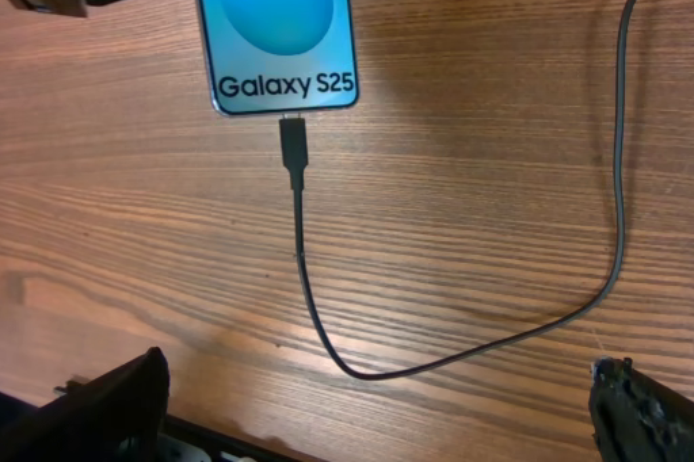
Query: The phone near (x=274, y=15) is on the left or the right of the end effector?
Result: left
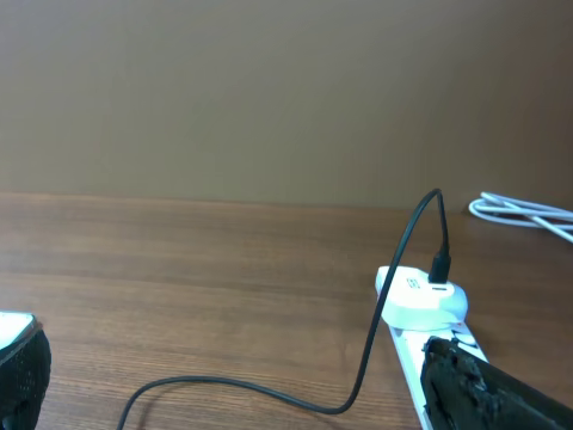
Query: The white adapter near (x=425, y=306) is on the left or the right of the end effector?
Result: right
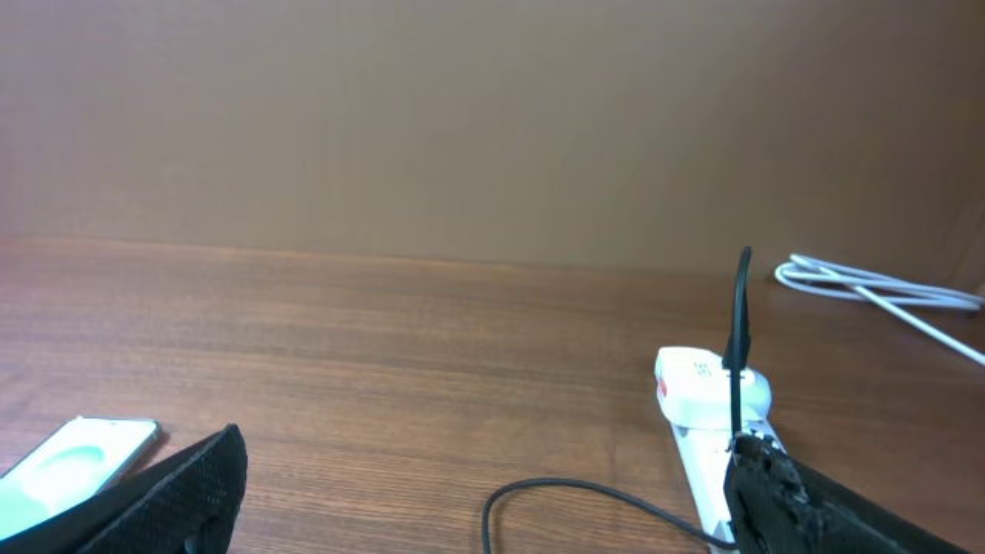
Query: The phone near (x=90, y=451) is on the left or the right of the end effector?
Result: left
